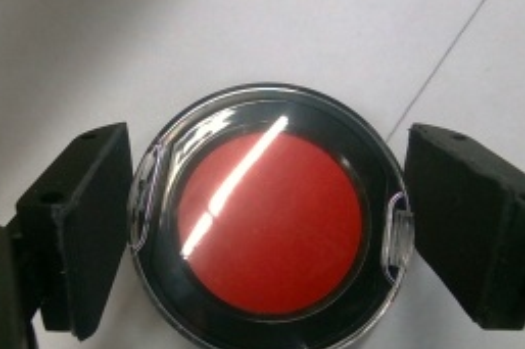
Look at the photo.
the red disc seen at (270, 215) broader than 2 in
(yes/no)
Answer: No
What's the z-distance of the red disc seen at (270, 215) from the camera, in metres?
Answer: 0.089 m
